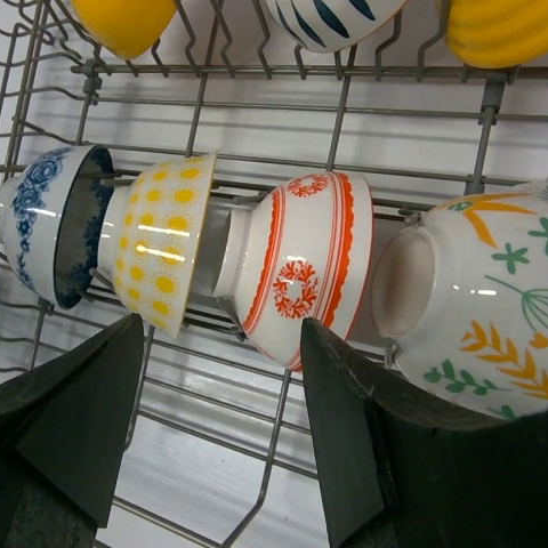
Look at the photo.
Is the arm lined up on the yellow-dotted bowl @ (163, 240), give or take 30 millimeters?
Answer:
Nope
How much more forward travel do the fingers need to be level with the leaf-patterned bowl @ (500, 297)? (Unit: mm)
Answer:
19 millimeters
gap between jaw tips and the red-and-white bowl @ (306, 268)? (Unit: mm)
Answer:
64 millimeters
Give the lateral move that would center the gripper on the leaf-patterned bowl @ (500, 297). (Unit: mm)
Answer:
105 millimeters right
How far should the end effector advance along its axis to be level with the yellow-dotted bowl @ (163, 240)? (Unit: mm)
Answer:
78 millimeters
How far should I advance the hand so its fingertips are level with the blue-patterned bowl @ (43, 217)? (Unit: mm)
Answer:
111 millimeters
What direction, left or right, puts the gripper in line with the blue-patterned bowl @ (43, 217)?
Answer:
Left
